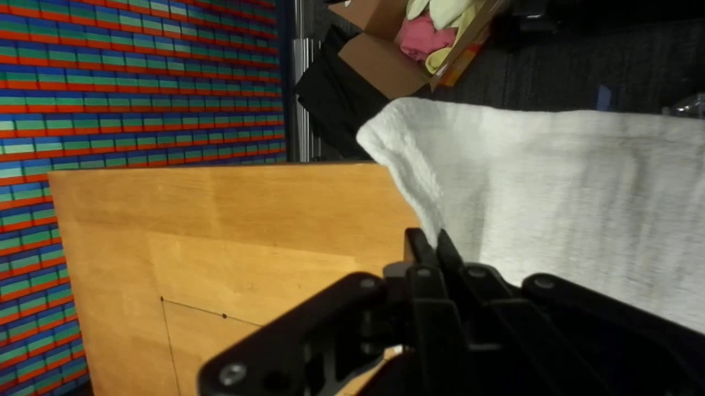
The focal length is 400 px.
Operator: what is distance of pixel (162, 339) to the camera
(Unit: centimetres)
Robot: 46.5
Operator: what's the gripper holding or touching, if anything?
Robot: It has the edge of a white cloth at its fingertips.
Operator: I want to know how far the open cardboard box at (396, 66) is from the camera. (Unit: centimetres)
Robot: 98.7
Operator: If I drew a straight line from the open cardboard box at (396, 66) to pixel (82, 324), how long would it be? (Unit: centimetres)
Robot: 81.5
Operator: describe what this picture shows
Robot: A wrist camera view of a black gripper at a white cloth over a wooden tabletop, with an open cardboard box on the dark floor and a red, green and blue patterned surface at the left.
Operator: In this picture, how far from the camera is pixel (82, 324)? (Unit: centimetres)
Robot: 57.7
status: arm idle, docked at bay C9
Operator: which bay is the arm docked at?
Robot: Bay C9
